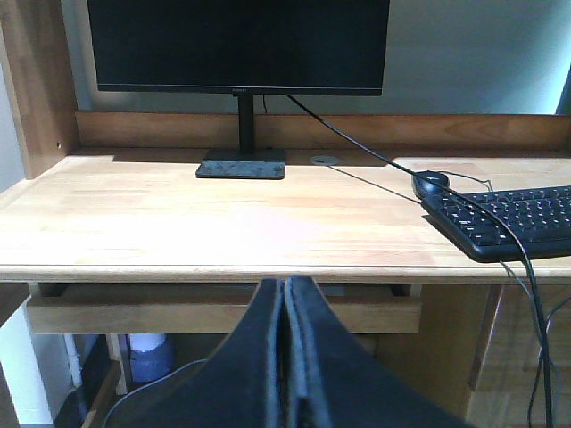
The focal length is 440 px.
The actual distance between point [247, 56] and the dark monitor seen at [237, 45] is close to 1 inch.
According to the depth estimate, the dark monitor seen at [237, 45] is 32 inches from the camera.
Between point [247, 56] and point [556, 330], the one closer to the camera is point [556, 330].
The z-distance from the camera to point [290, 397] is 4 inches.
